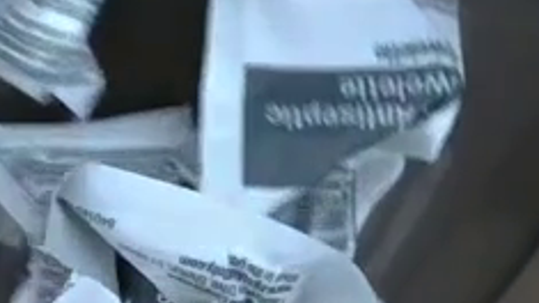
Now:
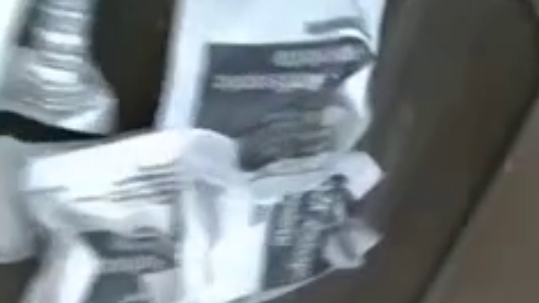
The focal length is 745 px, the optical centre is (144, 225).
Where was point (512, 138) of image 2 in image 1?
out of view
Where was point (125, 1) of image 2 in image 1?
out of view
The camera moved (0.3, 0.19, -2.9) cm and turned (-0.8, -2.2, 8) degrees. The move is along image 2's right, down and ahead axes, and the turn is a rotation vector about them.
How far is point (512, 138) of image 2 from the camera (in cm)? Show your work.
Match in image 1: out of view, so can't triangulate
Estimated depth ~ 17.2 cm
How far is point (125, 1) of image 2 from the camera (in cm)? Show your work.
Match in image 1: out of view, so can't triangulate
Estimated depth ~ 15.2 cm
